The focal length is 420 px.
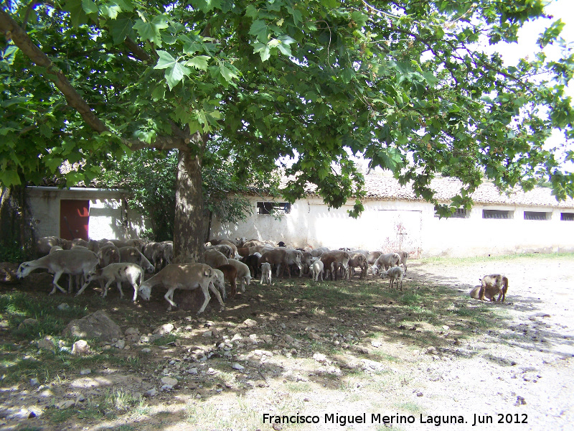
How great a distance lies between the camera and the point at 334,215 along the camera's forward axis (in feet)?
62.8

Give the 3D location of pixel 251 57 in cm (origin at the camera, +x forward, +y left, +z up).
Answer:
(474, 40, 178)

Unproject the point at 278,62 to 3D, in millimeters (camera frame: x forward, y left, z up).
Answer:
(4633, 91, 1690)

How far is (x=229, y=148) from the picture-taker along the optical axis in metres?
10.4

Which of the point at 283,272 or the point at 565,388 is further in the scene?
the point at 283,272

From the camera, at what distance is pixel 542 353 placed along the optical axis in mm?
6184

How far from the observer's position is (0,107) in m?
4.22

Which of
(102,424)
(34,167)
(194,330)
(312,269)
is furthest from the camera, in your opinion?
(312,269)

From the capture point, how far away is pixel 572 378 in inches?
206

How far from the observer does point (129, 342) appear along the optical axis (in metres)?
5.95

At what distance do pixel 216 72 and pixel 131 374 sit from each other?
3.47m

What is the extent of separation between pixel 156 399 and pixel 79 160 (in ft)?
8.78

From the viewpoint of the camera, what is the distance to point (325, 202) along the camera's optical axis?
1034cm

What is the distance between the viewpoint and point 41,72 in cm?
459

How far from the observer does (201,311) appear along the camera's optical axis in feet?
25.4

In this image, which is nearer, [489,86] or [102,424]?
[102,424]

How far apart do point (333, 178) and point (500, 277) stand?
15.1 feet

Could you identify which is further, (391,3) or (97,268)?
(97,268)

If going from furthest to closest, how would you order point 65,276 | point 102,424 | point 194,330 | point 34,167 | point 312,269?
1. point 312,269
2. point 65,276
3. point 194,330
4. point 34,167
5. point 102,424

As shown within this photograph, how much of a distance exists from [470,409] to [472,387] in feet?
1.98

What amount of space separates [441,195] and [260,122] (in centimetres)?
1794

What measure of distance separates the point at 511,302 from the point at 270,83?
7.72 meters

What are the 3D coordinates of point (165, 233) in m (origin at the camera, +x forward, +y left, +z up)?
(16.08, 4.66, -0.67)
